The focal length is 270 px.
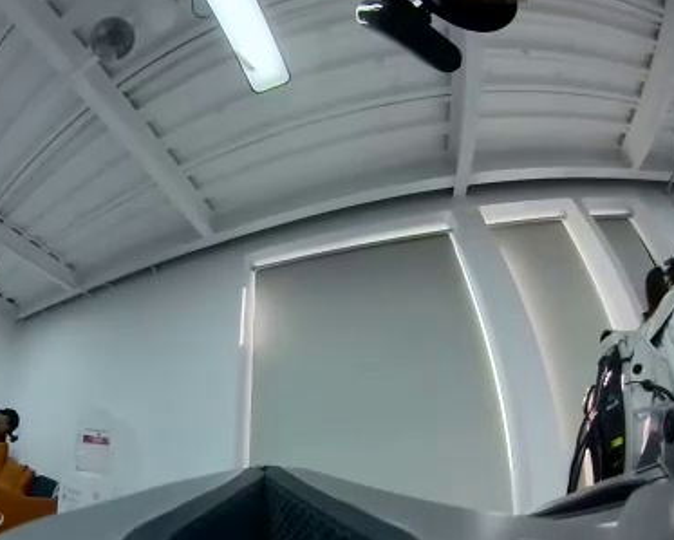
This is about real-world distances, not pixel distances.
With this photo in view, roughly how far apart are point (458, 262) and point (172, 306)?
2.208 m

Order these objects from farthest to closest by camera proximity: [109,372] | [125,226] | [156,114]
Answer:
[125,226] > [109,372] > [156,114]

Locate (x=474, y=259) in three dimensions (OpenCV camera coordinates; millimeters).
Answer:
(895, -94, 1818)

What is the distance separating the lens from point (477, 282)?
1781 mm

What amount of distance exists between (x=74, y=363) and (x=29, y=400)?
3.377 ft

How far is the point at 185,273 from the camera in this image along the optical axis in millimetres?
2137

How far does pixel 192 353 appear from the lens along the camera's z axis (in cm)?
166.6

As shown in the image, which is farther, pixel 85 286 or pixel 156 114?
pixel 85 286

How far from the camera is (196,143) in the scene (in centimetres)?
164.9

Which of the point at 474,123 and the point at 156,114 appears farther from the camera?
the point at 474,123

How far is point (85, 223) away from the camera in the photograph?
183.3 cm

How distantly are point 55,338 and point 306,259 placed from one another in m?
3.091

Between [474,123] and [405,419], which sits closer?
[405,419]

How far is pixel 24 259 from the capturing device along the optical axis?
1.633 metres

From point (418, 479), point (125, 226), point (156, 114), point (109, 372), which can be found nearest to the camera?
point (418, 479)

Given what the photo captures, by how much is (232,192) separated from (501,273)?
192.7cm

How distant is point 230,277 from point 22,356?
344.3 cm

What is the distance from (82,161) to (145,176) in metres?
0.494

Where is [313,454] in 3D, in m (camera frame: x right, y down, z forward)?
(-0.089, 1.046, 1.338)

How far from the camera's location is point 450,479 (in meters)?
1.198

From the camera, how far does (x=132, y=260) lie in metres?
2.125

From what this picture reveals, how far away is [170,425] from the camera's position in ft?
4.446

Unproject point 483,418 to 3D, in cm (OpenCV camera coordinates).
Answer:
(86.8, 77.1, 137.3)
